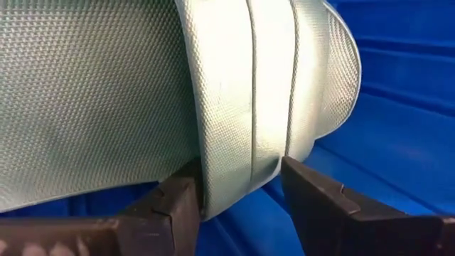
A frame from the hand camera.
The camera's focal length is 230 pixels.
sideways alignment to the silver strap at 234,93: Left: 7 millimetres.
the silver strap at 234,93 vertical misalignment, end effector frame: Up: 36 millimetres.
